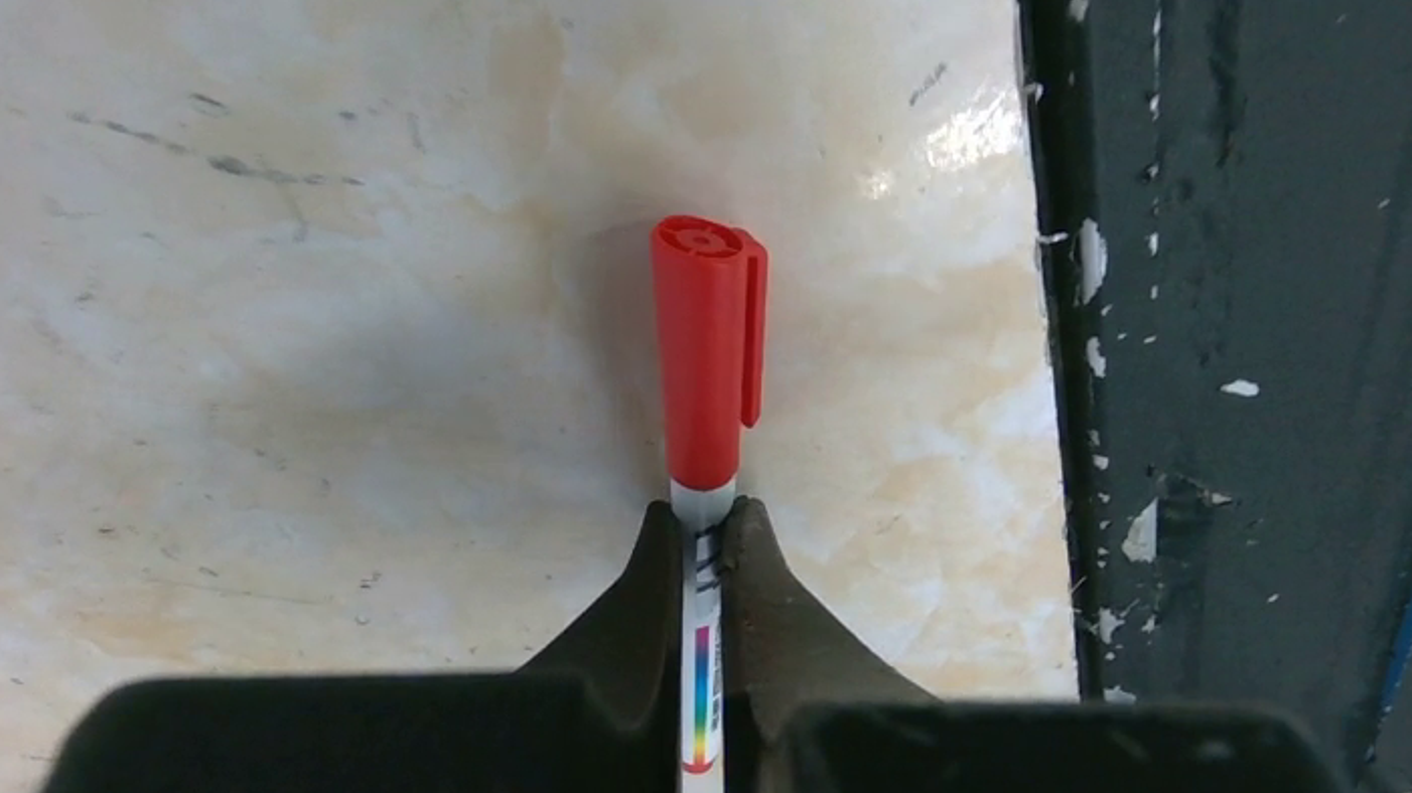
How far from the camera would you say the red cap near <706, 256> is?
0.106 m
